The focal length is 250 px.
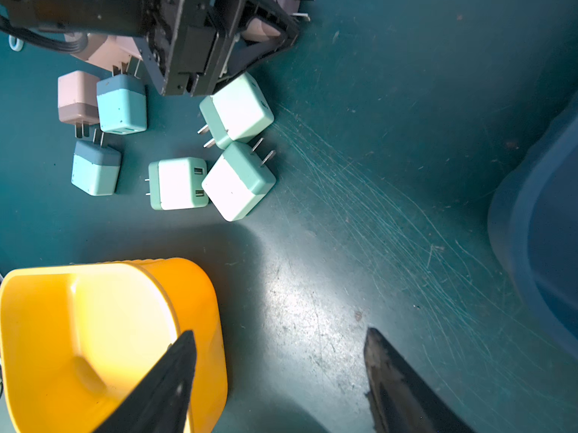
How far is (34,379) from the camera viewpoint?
26.5 centimetres

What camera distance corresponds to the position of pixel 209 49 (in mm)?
123

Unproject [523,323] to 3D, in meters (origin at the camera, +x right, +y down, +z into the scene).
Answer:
(0.136, 0.058, 0.159)

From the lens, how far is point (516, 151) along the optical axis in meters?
0.154

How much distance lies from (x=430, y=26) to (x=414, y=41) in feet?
0.036

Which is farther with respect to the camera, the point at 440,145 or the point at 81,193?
the point at 81,193

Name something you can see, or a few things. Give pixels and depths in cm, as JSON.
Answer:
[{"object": "scratched dark-teal worktop", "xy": [383, 188], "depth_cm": 17.9}]

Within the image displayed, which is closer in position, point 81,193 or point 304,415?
point 304,415

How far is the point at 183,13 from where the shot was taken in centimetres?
10.5

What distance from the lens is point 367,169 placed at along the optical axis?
18.1 centimetres

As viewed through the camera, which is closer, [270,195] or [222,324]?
[270,195]

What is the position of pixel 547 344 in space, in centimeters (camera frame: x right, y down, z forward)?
(14.7, 6.8, 15.7)

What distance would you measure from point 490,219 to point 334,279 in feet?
0.331

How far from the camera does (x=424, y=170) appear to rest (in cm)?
17.0

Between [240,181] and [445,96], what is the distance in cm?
14.5

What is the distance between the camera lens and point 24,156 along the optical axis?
325 mm

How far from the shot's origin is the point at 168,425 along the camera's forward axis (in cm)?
8.1

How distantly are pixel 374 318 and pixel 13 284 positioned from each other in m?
0.347
